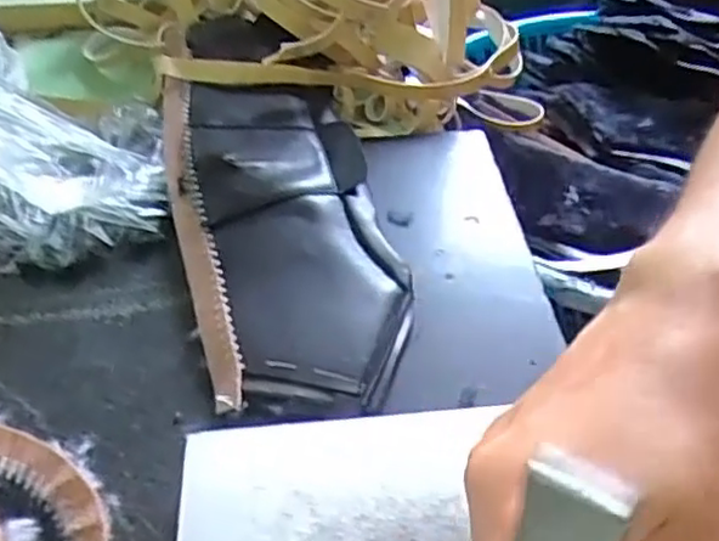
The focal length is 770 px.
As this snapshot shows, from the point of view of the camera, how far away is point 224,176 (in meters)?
0.433

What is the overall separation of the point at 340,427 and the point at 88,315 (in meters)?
0.158

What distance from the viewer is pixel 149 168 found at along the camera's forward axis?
42.4 cm

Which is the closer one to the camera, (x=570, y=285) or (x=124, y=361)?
(x=124, y=361)

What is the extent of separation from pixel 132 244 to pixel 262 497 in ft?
0.603

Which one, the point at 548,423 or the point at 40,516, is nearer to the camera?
the point at 548,423

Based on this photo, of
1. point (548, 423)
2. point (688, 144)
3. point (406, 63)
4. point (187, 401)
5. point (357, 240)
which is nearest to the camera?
point (548, 423)

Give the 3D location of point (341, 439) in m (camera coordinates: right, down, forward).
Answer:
(-0.006, 0.068, 0.321)

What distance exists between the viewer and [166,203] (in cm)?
43.6

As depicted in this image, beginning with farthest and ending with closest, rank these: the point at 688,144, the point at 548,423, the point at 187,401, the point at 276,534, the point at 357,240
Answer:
the point at 688,144 → the point at 357,240 → the point at 187,401 → the point at 276,534 → the point at 548,423

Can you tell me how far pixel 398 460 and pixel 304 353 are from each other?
0.078 m

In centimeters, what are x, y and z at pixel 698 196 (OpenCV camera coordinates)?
(11.7, -2.5, 25.5)

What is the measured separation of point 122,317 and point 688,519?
0.296 meters

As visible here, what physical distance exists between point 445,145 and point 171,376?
0.754ft

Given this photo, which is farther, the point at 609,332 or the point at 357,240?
the point at 357,240

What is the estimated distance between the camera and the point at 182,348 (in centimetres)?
38.6

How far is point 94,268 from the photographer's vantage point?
0.424 m

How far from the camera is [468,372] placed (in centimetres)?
37.9

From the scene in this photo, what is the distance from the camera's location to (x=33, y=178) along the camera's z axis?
40.7 centimetres

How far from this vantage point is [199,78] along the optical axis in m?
0.498

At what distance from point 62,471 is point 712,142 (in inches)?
11.25

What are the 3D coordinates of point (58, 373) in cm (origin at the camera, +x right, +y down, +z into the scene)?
(-14.0, 4.8, 38.2)

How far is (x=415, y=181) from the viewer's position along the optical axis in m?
0.467
